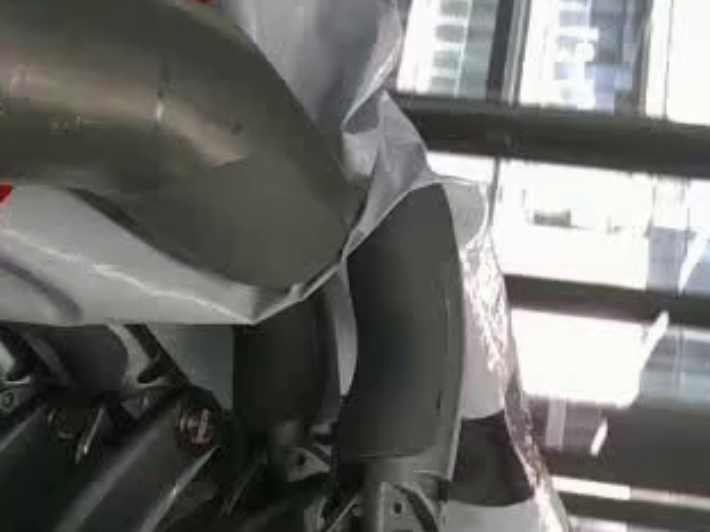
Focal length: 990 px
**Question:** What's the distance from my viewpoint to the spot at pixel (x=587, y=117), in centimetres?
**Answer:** Roughly 327.1 centimetres

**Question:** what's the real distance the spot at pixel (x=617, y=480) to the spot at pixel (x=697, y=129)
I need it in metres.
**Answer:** Roughly 1.150 metres

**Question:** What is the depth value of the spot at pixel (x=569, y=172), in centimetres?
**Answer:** Roughly 332.6 centimetres

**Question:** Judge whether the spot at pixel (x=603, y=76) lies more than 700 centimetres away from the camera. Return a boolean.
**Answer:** False

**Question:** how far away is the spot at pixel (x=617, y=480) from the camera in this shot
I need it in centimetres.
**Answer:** Roughly 285.6 centimetres

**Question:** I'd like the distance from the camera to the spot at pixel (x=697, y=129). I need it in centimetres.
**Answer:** Roughly 317.6 centimetres

